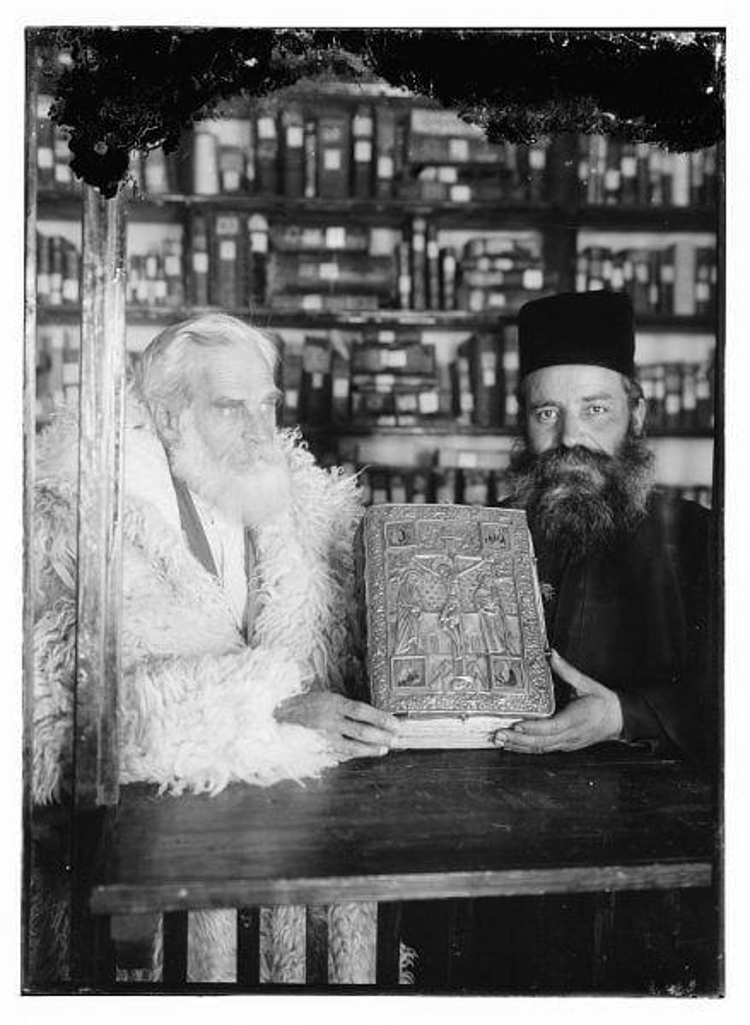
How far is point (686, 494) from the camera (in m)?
2.725
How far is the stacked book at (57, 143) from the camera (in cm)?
150.1
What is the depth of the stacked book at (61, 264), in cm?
249.8
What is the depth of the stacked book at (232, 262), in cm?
255.5
